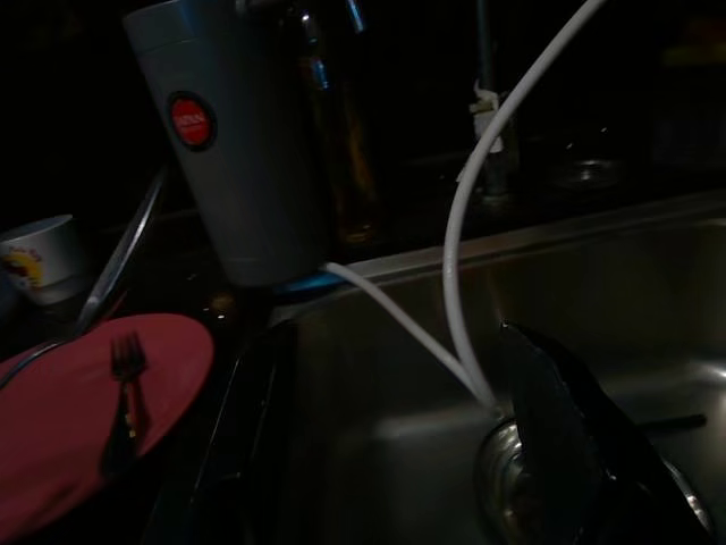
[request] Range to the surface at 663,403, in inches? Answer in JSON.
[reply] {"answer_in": 18.2}
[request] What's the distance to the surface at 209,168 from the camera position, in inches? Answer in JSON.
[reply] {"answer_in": 14.9}
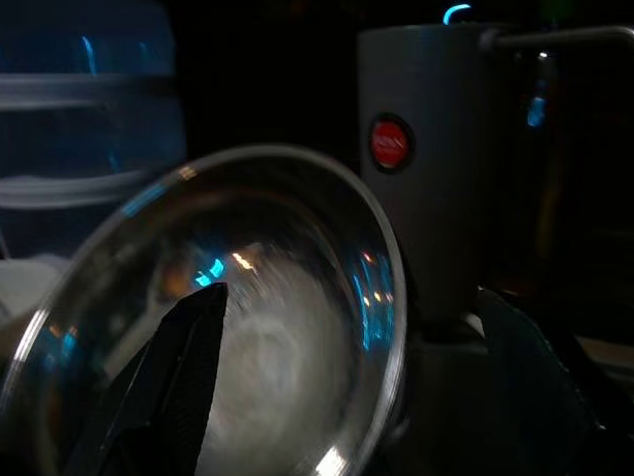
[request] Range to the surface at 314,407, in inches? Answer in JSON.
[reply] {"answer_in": 6.1}
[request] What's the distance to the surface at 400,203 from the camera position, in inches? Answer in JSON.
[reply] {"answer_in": 13.3}
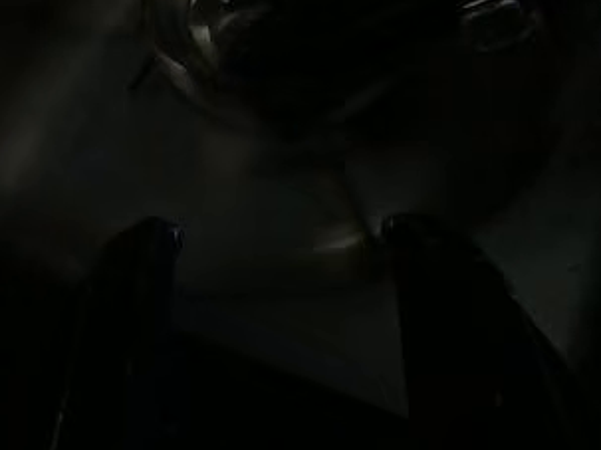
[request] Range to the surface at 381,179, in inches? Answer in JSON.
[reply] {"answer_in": 17.2}
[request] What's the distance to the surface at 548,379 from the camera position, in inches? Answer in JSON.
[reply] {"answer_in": 3.1}
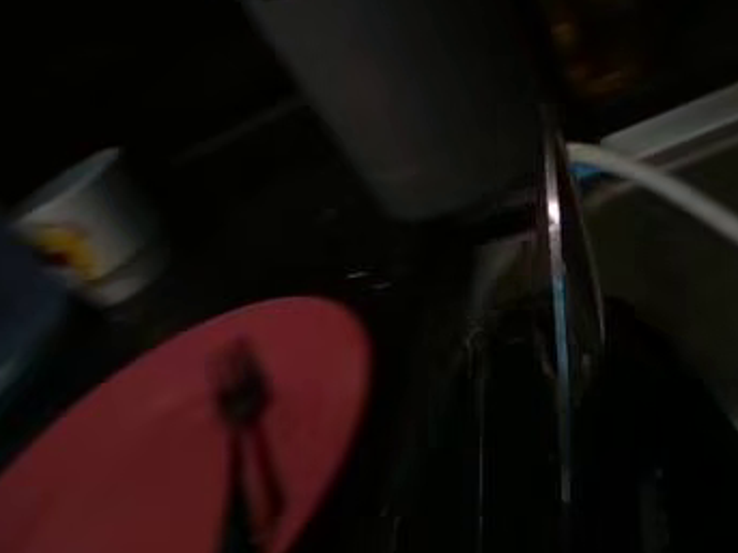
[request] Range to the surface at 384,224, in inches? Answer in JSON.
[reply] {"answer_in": 18.5}
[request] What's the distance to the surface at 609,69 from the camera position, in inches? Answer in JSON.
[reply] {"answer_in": 17.3}
